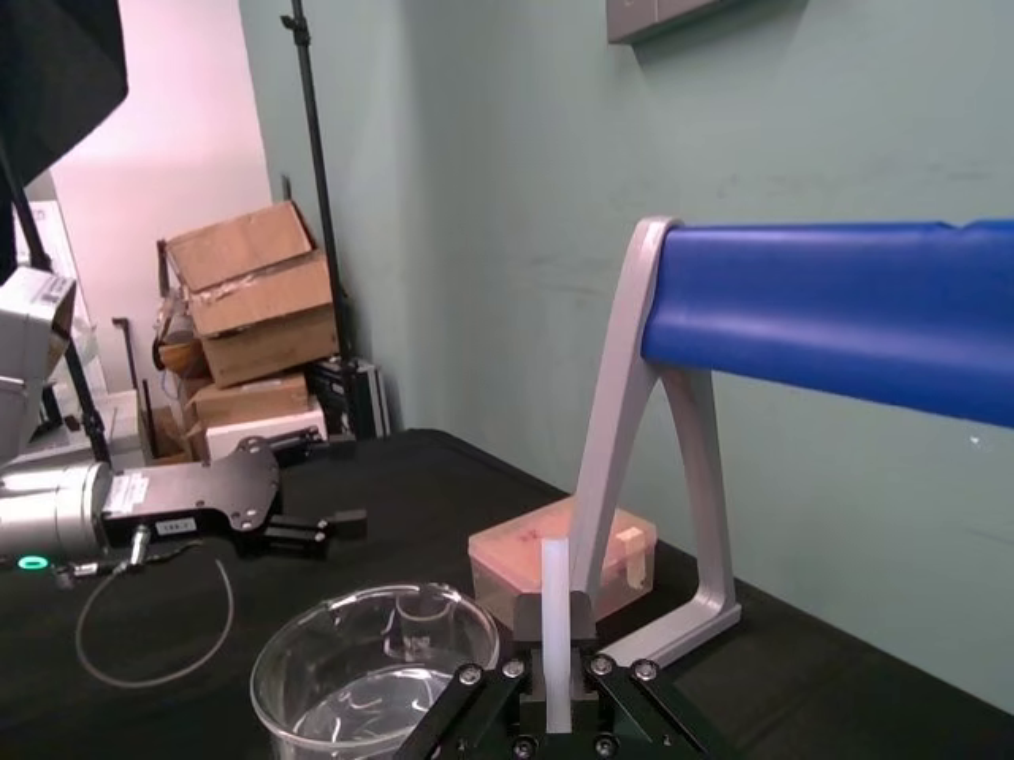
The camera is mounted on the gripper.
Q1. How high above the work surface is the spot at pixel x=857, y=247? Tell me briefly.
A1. Its height is 0.260 m.

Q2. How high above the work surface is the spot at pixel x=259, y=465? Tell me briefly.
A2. It's 0.134 m up.

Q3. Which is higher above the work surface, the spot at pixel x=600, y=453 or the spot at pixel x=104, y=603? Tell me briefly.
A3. The spot at pixel x=600, y=453 is higher.

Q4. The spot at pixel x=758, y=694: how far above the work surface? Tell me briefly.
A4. It's 0.000 m up.

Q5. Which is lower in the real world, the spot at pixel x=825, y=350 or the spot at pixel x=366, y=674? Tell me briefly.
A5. It's the spot at pixel x=366, y=674.

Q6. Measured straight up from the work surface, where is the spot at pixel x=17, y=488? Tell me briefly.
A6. It's 0.150 m up.

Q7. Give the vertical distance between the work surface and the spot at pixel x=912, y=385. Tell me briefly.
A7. It's 0.212 m up.

